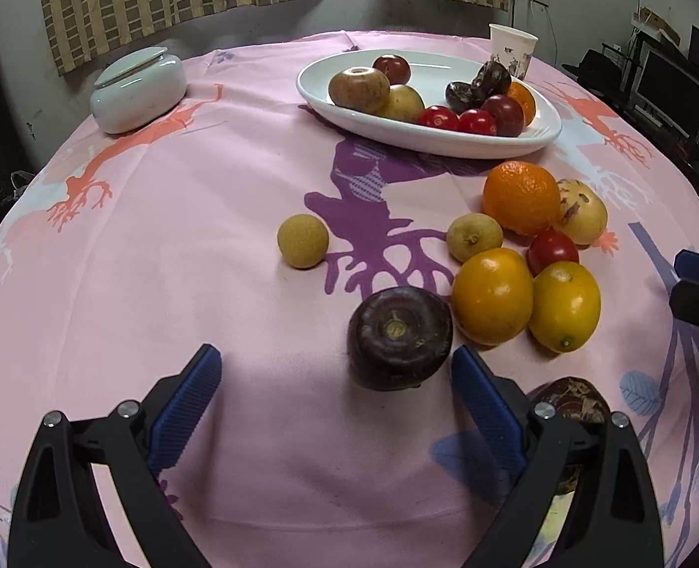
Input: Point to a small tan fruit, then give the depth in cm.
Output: (303,241), 14 cm
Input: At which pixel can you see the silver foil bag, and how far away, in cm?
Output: I'd need a view that shows the silver foil bag, and this one doesn't.
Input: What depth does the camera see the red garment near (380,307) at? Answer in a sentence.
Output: I don't see any red garment in this image.
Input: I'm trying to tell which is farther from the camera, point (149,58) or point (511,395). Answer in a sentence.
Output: Point (149,58) is further away.
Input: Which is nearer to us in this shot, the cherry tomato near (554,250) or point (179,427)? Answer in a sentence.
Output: The nearer one is point (179,427).
